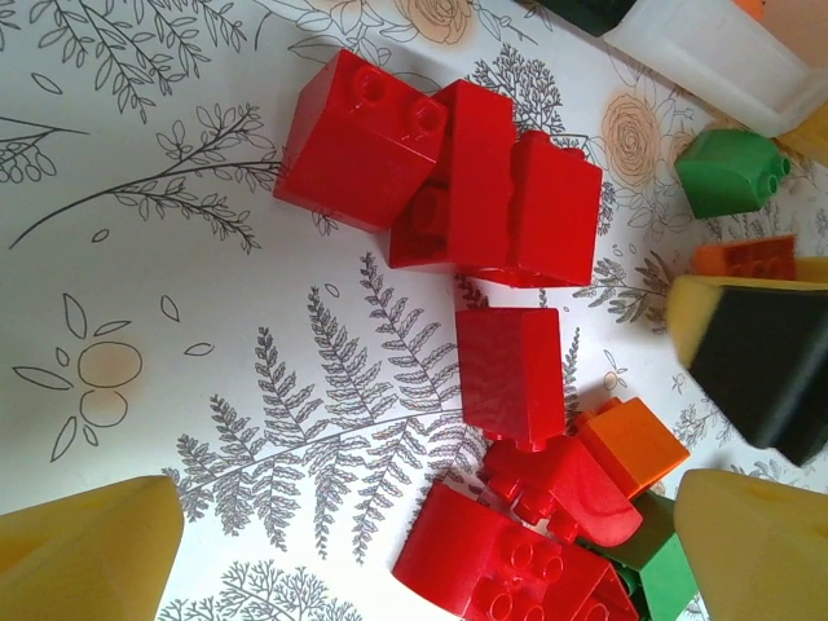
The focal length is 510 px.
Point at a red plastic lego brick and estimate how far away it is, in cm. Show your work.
Pixel: (366, 132)
Edges: (335, 217), (387, 74)
Span in the image = sqrt((387 - 335)**2 + (217 - 74)**2) = 152 px
Actual span ~ 3.9 cm
Distance from the camera = focal length * actual span / span in the image = 510 * 3.9 / 152 = 13.1 cm
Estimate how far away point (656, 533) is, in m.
0.192
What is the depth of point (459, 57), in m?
0.168
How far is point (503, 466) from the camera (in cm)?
16.8
